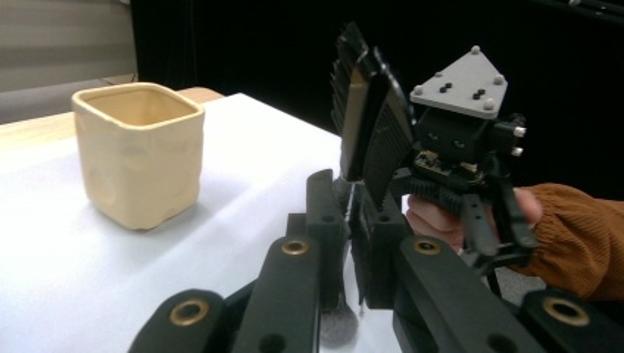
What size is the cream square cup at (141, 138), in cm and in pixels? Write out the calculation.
Real size ≈ 13.5 cm
Edges: (134, 82), (154, 226)
Apparent size = √((154 - 134)² + (226 - 82)²) = 145 px
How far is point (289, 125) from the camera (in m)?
0.574
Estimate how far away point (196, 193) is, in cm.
32.7
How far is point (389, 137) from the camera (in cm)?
6.9
